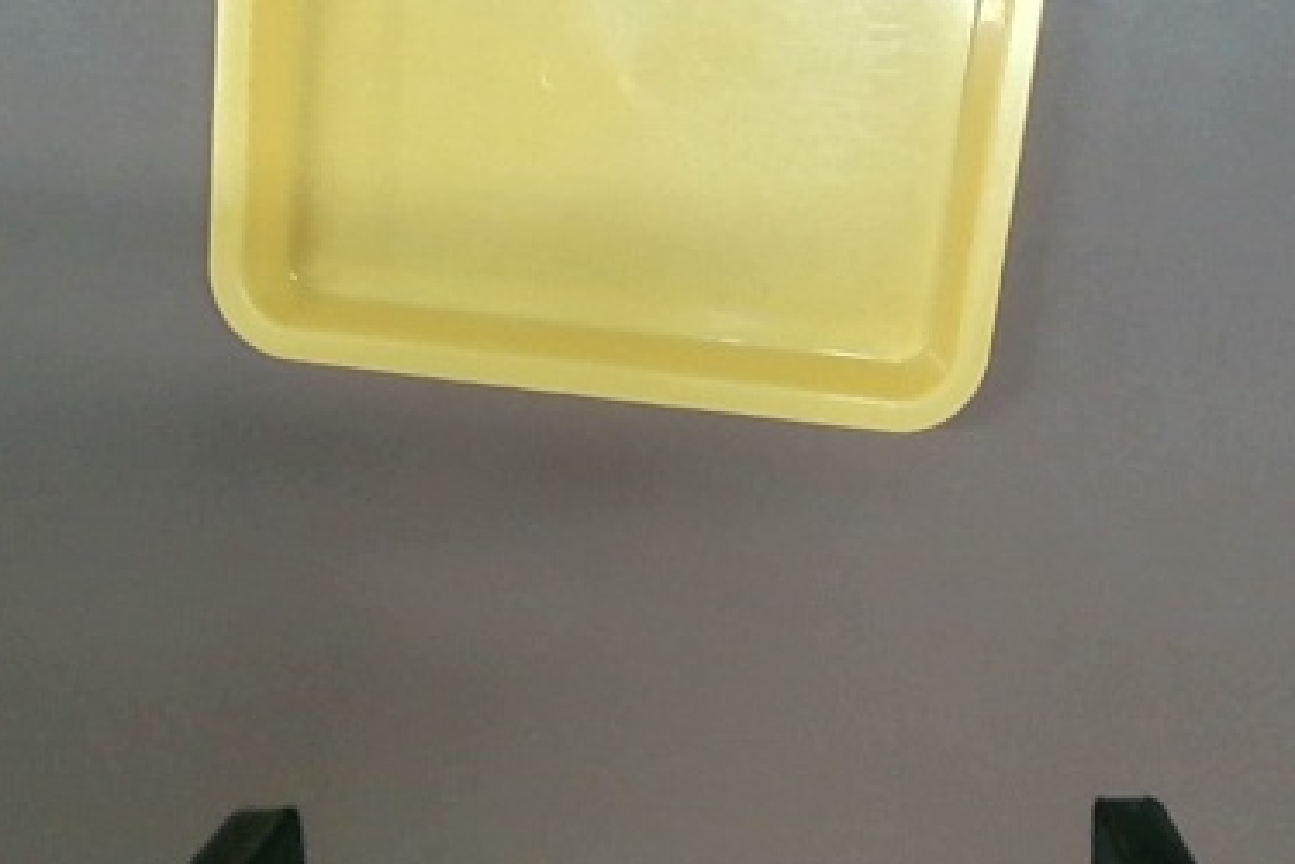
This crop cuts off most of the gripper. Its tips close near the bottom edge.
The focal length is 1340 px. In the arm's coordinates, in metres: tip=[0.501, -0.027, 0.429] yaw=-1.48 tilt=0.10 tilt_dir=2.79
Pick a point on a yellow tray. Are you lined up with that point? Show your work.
Yellow tray: pixel (630, 46)
Going straight down, the gripper lands at: (794, 276)
Gap right in the picture ≈ -0.068 m
Gap up in the picture ≈ 0.099 m
Picture right, in the arm's axes = (cos(yaw), sin(yaw)) = (cos(-1.48), sin(-1.48)) = (0.091, -0.996)
Picture up, in the arm's axes = (-sin(yaw), cos(yaw)) = (0.996, 0.091)
Move = gap right × picture right + gap up × picture up = -0.068 × (0.091, -0.996) + 0.099 × (0.996, 0.091) = (0.092, 0.077) m
Goal = tip + move = (0.501, -0.027) + (0.092, 0.077) = (0.593, 0.050) m
Length of the move = √(0.092² + 0.077²) = 0.120 m
Lined up (within 0.02 m)? 0.120 ≥ 0.02, so no
